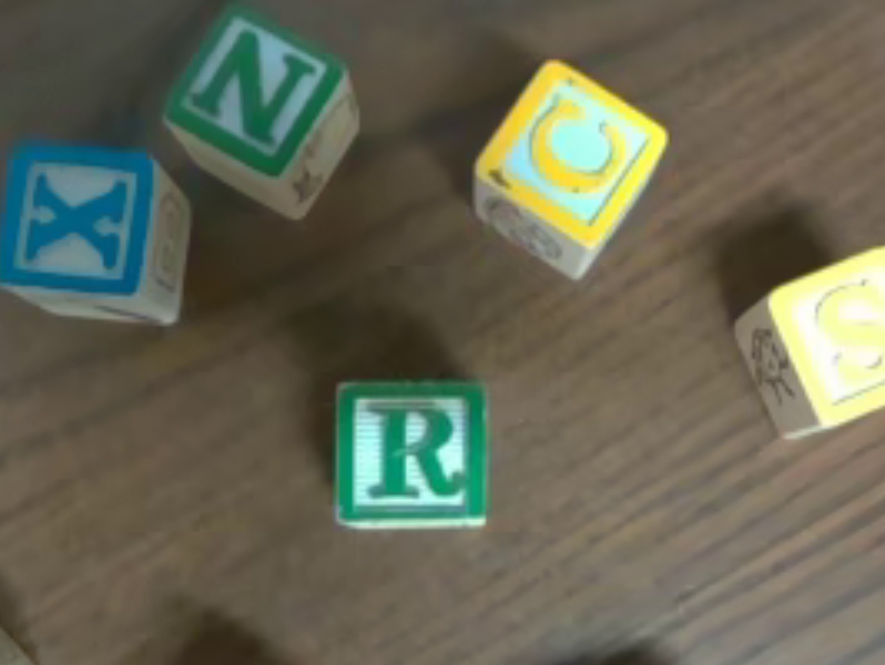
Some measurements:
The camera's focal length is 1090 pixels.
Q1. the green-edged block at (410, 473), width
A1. 30 millimetres

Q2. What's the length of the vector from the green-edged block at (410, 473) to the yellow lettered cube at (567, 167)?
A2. 70 millimetres

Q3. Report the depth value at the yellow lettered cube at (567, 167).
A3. 219 millimetres

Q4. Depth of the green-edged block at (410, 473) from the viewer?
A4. 214 millimetres

